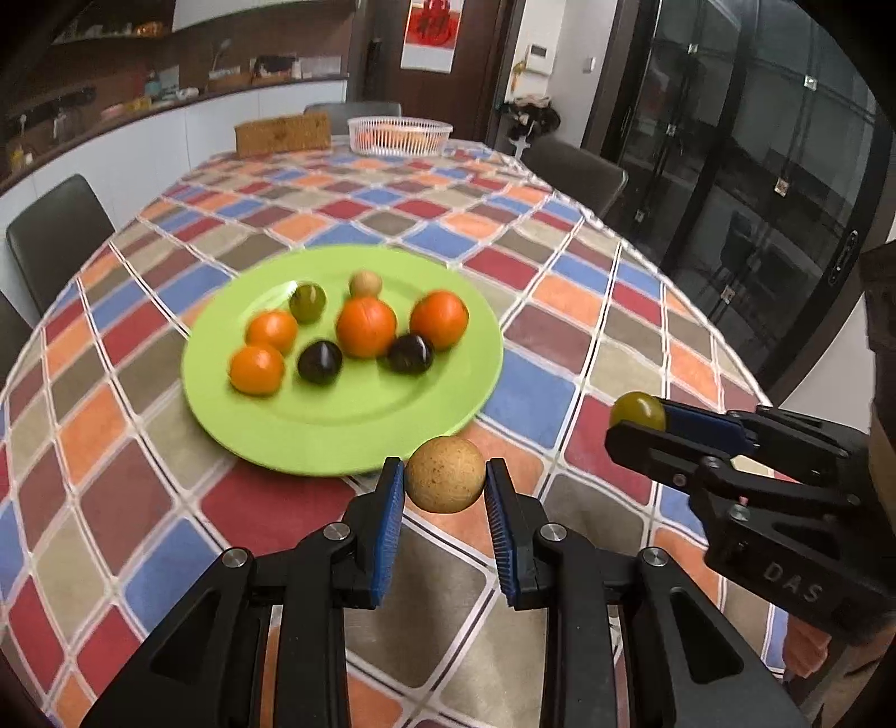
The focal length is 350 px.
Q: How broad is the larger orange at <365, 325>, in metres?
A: 0.038
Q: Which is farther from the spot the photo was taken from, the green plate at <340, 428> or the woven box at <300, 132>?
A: woven box
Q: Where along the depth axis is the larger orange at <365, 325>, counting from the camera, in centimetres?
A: 20.1
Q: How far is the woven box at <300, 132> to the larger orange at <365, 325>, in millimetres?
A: 784
